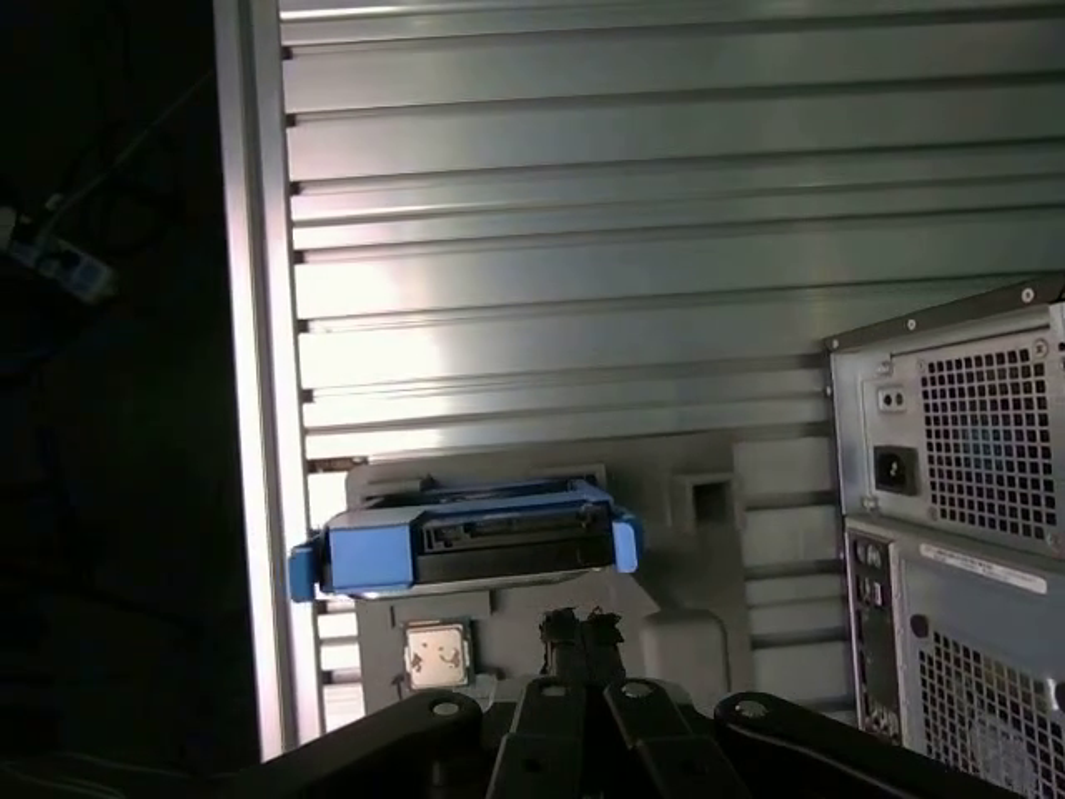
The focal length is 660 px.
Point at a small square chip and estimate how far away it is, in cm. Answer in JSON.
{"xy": [438, 653], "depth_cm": 35.0}
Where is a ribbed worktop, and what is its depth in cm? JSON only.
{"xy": [666, 250], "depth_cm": 37.9}
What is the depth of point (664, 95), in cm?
38.2
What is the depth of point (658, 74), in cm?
38.2
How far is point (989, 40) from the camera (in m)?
0.388
